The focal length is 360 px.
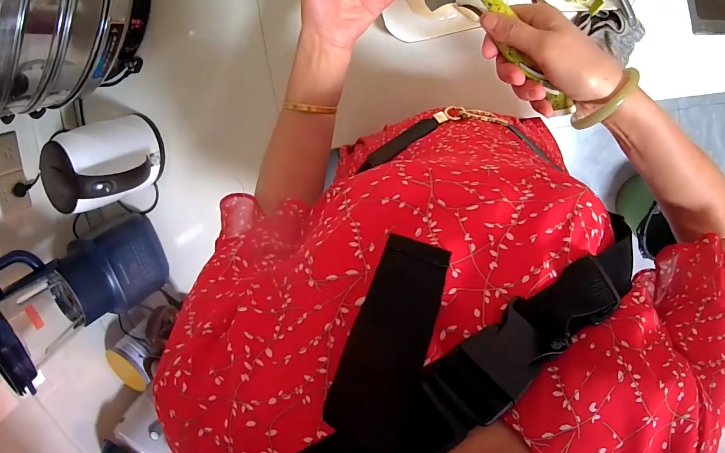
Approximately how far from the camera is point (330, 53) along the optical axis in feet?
1.077

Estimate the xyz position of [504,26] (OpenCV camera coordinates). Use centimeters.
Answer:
(9.7, -13.2, 20.4)

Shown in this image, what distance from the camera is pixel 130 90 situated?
621mm

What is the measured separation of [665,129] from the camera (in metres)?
0.186

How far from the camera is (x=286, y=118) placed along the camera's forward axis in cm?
35.2

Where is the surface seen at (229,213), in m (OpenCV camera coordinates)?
(-0.121, -0.009, 0.317)

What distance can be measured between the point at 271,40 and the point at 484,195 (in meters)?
0.496

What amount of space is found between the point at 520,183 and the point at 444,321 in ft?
0.332

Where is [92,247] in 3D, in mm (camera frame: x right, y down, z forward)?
(-566, 74, 614)

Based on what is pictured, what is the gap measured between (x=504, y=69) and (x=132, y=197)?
76.2 centimetres

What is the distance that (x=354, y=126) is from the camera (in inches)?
21.99

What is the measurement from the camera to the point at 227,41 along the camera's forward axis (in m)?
0.542

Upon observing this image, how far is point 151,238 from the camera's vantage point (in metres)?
0.702

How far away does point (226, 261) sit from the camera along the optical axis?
10.37 inches

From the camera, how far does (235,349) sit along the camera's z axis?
0.589 feet
